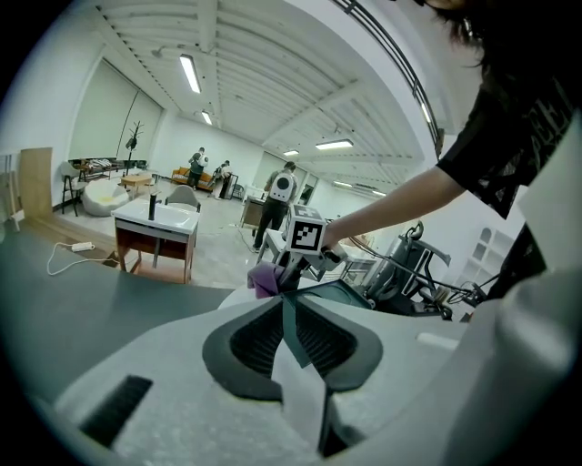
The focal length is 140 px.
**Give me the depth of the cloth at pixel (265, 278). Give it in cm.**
Somewhere near 27.3 cm.

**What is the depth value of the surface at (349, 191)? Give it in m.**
Roughly 4.495 m from the viewpoint.

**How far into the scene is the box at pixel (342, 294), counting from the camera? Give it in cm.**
About 36.0 cm from the camera.

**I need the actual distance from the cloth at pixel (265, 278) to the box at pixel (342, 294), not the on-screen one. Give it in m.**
Approximately 0.234 m.

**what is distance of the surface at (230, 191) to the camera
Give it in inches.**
Looks like 196.7 in.

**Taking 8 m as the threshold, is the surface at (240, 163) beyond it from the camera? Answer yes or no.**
No

